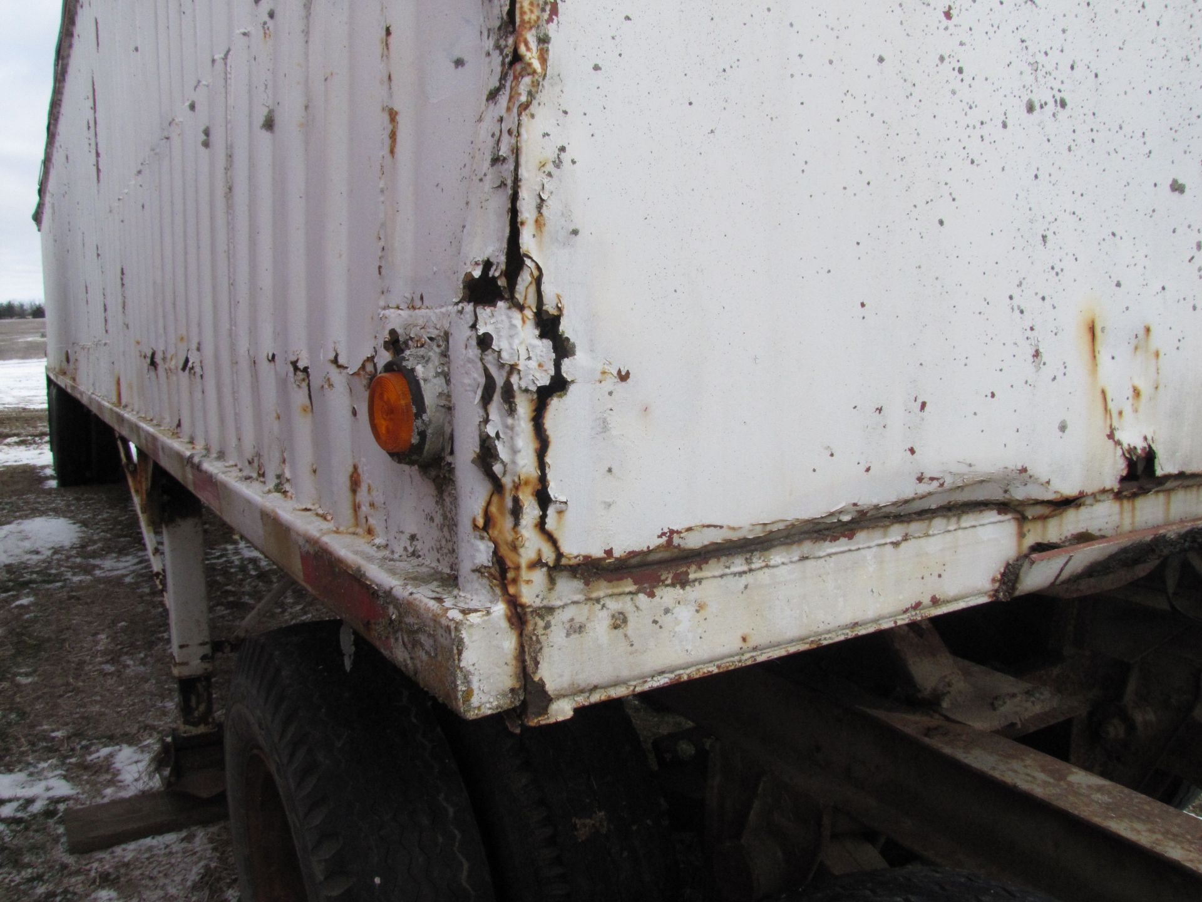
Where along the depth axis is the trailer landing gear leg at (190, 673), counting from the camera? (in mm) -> The trailer landing gear leg at (190, 673) is at a depth of 2857 millimetres.
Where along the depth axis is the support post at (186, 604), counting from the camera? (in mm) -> The support post at (186, 604) is at a depth of 2859 millimetres.
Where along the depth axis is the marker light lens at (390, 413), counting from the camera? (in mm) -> The marker light lens at (390, 413) is at a depth of 1371 millimetres.
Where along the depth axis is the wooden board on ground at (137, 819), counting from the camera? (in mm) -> The wooden board on ground at (137, 819) is at a depth of 2587 millimetres.
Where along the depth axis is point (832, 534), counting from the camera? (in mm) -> Point (832, 534) is at a depth of 1459 millimetres.
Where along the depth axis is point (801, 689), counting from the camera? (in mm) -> Point (801, 689) is at a depth of 1699 millimetres.
